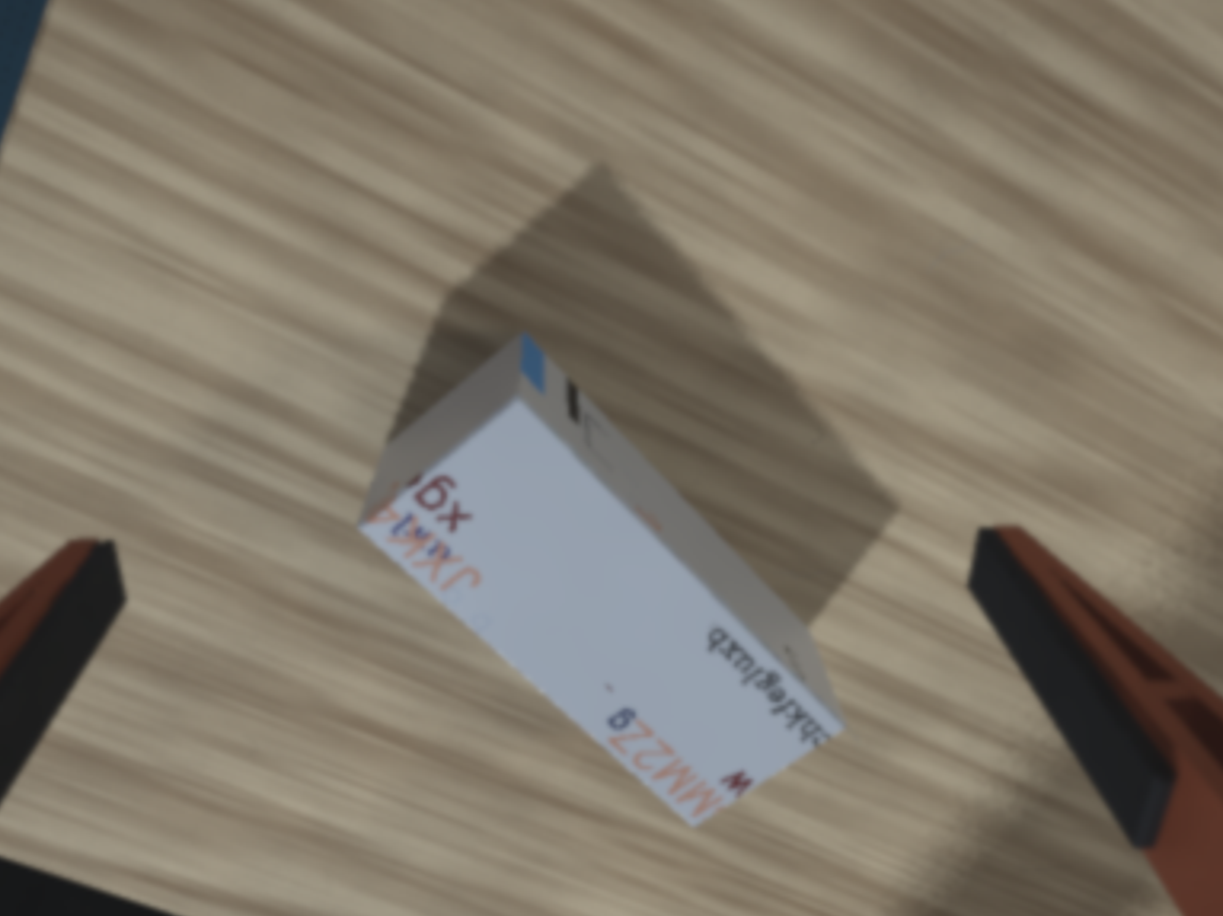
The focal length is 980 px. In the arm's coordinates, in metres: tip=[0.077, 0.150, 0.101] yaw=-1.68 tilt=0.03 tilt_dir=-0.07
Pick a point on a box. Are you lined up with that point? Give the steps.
Box: at (601, 582)
Spot straight below the gripper: (549, 280)
Error right in the image ≈ 0.010 m
Error up in the image ≈ -0.056 m
Image right, in the arm's axes = (cos(yaw), sin(yaw)) = (cos(-1.68), sin(-1.68)) = (-0.109, -0.994)
Image up, in the arm's axes = (-sin(yaw), cos(yaw)) = (0.994, -0.109)
Move = error right · image right + error up · image up = 0.010 · (-0.109, -0.994) + (-0.056) · (0.994, -0.109) = (-0.057, -0.004) m
Goal = tip + move = (0.077, 0.150) + (-0.057, -0.004) = (0.020, 0.146) m
Length of the move = √((-0.057)² + (-0.004)²) = 0.057 m
Lined up (within 0.02 m)? 0.057 ≥ 0.02, so no
